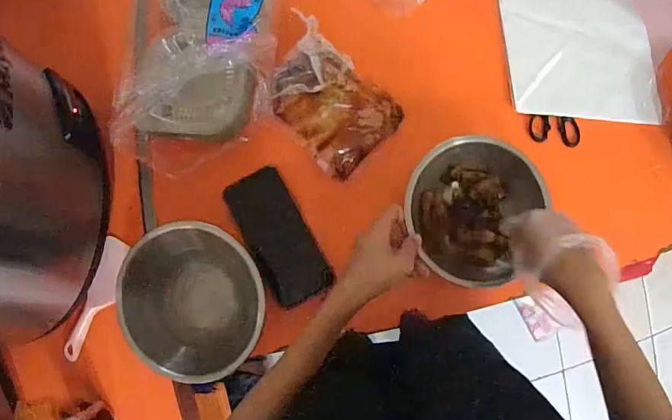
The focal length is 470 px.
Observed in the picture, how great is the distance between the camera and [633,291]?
1.353m

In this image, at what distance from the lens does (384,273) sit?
0.444 metres

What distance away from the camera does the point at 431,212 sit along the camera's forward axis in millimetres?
551

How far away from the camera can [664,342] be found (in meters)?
1.346

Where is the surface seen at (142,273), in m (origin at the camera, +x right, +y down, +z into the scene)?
(-0.238, 0.077, 0.534)

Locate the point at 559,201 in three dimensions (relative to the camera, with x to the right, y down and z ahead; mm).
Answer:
(302, -10, 585)

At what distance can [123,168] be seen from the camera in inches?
21.87

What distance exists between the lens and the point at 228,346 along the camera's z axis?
21.89 inches

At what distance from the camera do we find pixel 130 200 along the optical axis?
0.556 meters

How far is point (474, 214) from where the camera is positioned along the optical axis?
563 millimetres

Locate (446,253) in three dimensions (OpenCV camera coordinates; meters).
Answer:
(0.132, 0.053, 0.549)

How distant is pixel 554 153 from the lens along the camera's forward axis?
0.597m
